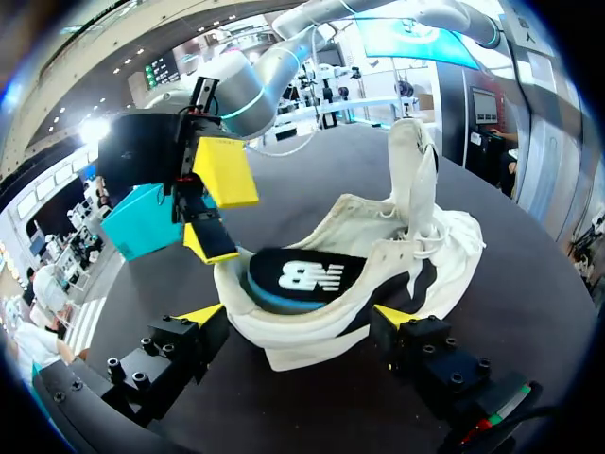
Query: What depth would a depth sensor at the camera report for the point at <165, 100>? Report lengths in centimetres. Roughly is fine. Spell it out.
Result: fifteen centimetres
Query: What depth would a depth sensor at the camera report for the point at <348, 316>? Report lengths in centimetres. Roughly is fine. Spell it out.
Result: twelve centimetres
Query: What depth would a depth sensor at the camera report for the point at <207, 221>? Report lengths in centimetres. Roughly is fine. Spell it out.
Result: twelve centimetres
